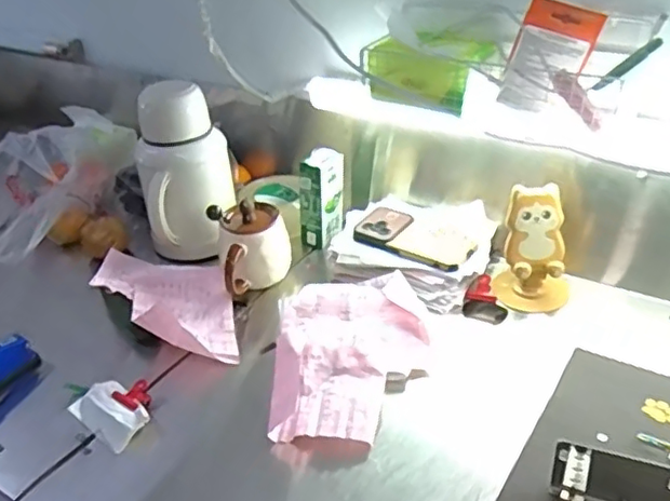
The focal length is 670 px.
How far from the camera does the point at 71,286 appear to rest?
91.6cm

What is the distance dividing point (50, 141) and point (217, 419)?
1.763ft

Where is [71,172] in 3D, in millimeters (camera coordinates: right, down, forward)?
(-412, -123, 1042)

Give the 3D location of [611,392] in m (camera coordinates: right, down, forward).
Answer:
(0.284, 0.146, 0.685)

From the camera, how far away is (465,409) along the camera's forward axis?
0.700m

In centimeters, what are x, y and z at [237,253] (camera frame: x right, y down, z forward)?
(-12.4, 0.3, 84.3)

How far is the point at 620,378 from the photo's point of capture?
698 millimetres

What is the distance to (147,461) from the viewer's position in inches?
28.73

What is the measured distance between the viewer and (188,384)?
78.4cm

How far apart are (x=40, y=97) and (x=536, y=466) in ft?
4.259

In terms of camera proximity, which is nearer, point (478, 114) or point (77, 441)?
point (77, 441)

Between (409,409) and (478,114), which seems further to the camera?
(478,114)

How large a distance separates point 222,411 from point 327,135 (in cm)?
45.3

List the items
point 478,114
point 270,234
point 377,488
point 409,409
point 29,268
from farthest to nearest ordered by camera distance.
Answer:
point 29,268, point 270,234, point 478,114, point 409,409, point 377,488

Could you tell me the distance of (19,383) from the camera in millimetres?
796

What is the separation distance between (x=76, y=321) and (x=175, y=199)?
0.212 meters

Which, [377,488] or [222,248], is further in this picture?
[222,248]

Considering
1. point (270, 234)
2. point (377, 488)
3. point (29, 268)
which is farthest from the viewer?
point (29, 268)

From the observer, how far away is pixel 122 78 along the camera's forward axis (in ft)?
4.375

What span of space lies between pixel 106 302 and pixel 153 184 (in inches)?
6.68

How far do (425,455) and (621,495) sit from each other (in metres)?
0.176

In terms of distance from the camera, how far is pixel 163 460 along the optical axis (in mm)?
741

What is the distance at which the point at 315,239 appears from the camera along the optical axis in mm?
970
